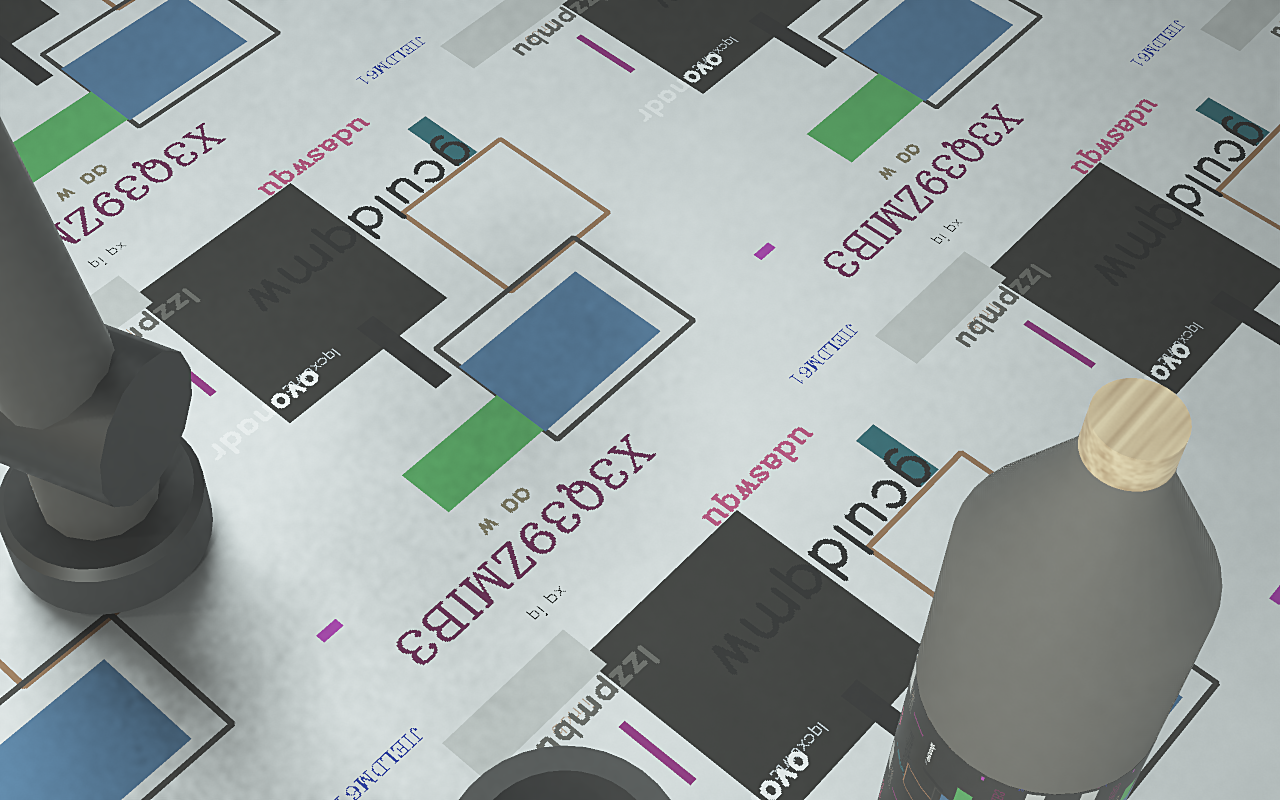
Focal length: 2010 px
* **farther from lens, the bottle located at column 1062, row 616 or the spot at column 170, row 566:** The spot at column 170, row 566.
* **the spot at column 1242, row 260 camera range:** 104.3 cm.
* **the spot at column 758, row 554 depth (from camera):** 92.6 cm.
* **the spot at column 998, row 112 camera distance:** 110.3 cm.
